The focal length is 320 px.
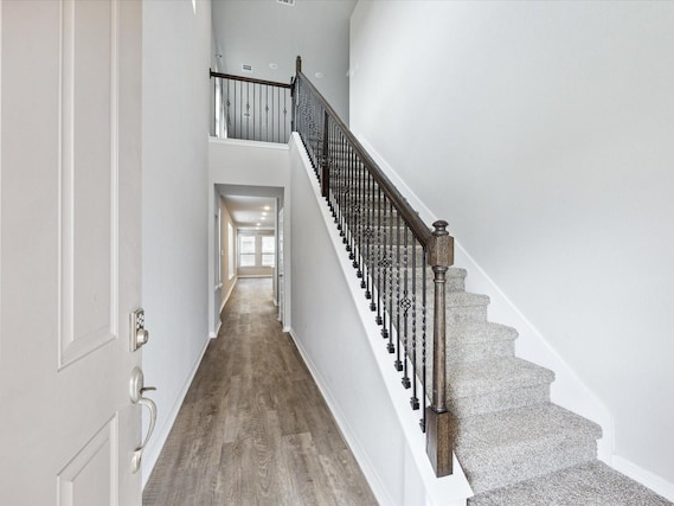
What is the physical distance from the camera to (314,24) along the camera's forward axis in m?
5.06

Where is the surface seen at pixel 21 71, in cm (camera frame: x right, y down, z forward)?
(-43, -25, 43)

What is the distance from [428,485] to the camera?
124cm

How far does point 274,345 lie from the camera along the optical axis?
4018 millimetres

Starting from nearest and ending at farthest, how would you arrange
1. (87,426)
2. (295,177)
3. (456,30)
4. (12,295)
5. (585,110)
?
(12,295) → (87,426) → (585,110) → (456,30) → (295,177)

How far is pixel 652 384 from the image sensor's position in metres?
1.46

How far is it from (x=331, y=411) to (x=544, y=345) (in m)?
1.51

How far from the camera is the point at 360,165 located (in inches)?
88.8

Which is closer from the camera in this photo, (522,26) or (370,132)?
(522,26)

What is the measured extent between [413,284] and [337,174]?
4.99 ft

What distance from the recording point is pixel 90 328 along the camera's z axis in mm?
599

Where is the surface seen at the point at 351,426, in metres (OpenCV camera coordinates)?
(0.09, 1.09, 2.03)

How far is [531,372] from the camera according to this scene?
6.01 ft

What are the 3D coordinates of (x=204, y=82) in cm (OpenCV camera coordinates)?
(-153, -196, 367)

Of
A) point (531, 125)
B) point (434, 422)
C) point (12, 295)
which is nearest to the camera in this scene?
point (12, 295)

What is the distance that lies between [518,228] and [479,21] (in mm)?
1668

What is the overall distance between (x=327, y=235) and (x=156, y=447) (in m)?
1.77

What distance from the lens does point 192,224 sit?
300 cm

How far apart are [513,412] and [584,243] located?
99cm

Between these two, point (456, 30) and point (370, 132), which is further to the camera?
point (370, 132)

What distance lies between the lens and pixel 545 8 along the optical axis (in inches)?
77.1

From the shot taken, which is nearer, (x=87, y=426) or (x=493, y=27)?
(x=87, y=426)

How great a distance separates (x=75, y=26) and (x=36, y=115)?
0.22 m
